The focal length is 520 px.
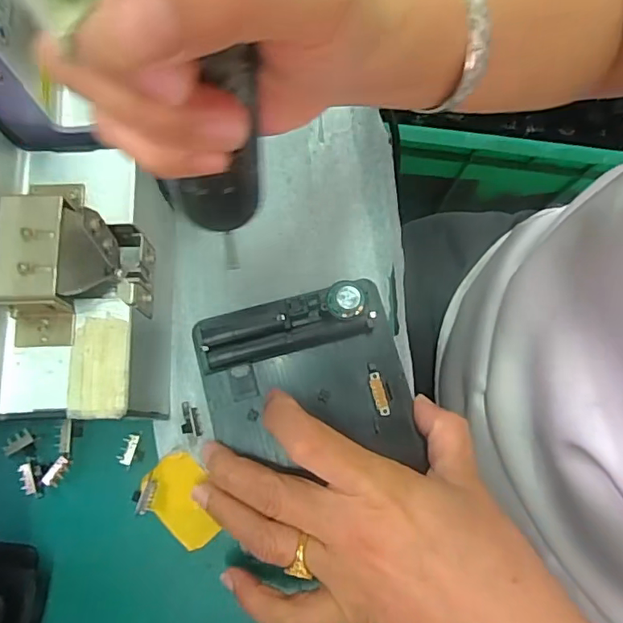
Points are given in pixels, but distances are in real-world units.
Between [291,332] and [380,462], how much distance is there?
90 millimetres

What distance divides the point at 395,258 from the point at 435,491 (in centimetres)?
14.1

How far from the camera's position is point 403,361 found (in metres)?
0.302

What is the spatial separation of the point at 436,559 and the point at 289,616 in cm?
7.1

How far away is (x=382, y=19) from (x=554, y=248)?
19.0cm

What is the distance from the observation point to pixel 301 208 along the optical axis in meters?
0.316

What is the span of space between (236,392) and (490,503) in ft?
0.462

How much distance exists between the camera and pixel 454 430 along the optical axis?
26.7 cm

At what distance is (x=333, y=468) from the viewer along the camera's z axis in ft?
0.727

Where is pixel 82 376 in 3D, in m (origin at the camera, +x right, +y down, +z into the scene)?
(-0.096, 0.027, 0.214)

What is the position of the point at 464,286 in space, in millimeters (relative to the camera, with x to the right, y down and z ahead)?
(130, -22, 444)

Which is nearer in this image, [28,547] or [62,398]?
[62,398]

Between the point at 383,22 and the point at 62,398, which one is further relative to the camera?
the point at 62,398

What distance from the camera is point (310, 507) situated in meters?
0.235

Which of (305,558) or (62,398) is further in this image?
(305,558)

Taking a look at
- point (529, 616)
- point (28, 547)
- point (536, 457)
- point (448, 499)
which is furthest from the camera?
point (536, 457)

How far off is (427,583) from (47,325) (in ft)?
0.623

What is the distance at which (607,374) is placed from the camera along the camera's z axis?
0.844 ft

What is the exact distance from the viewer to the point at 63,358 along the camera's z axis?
215mm

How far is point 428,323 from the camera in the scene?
451 mm

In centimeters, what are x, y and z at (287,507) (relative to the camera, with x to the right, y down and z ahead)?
(-1.1, 9.1, 24.0)

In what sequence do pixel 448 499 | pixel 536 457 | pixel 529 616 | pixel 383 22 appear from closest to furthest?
pixel 383 22 → pixel 529 616 → pixel 448 499 → pixel 536 457

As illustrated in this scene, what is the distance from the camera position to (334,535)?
0.751ft
